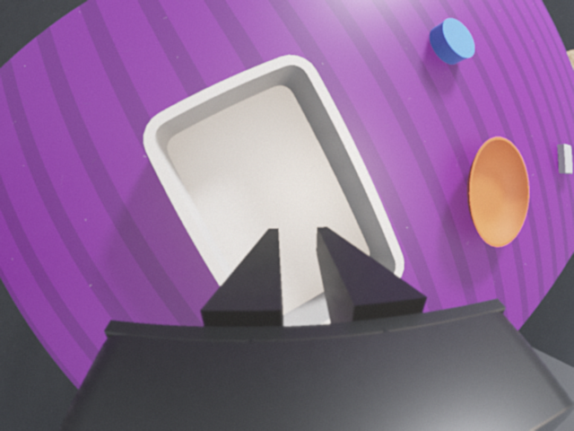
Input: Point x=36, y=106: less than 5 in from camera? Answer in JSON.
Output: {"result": false}
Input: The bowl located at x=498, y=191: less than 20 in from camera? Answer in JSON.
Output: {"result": true}
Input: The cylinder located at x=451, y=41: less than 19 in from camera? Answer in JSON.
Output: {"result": true}
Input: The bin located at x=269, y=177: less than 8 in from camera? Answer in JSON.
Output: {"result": false}
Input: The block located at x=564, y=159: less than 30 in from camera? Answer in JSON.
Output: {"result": true}
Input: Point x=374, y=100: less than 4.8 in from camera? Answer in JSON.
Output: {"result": false}
